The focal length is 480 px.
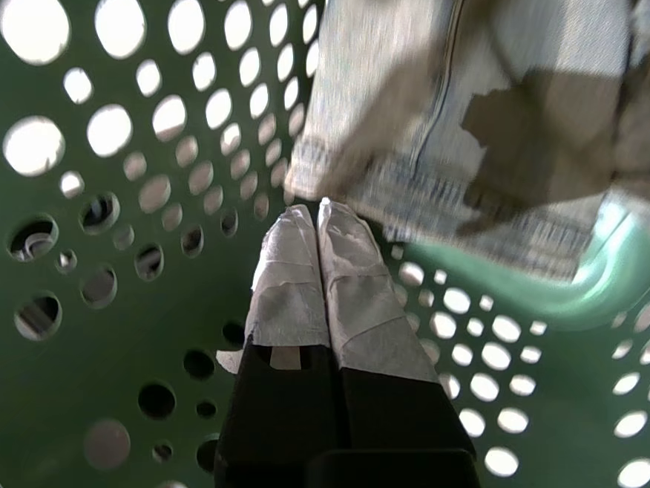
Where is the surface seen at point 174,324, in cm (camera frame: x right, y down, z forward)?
(-7.1, 3.8, 21.8)

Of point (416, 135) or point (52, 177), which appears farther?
point (416, 135)

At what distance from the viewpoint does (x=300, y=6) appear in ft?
0.70

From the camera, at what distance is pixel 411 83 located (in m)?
0.22

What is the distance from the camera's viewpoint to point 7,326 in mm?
162

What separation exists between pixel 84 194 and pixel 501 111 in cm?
17.7

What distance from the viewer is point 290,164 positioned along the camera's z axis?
258mm

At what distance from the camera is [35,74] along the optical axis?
0.445 feet

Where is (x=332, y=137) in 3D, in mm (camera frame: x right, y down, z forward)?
(3, -54, 240)

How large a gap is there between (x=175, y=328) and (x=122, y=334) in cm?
2.7

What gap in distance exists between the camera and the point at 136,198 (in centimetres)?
19.2

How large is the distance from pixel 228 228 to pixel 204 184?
0.096 ft

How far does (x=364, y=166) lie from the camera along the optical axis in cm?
23.3

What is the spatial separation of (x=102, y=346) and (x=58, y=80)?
4.20 inches

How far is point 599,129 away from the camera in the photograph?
21.9cm

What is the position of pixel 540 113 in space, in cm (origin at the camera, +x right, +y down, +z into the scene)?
(9.3, -5.7, 21.5)

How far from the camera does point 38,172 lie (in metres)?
0.15

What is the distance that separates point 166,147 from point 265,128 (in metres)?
0.06

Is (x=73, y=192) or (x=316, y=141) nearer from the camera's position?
(x=73, y=192)

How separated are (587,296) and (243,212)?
20.9 centimetres

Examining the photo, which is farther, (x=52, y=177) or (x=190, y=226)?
(x=190, y=226)
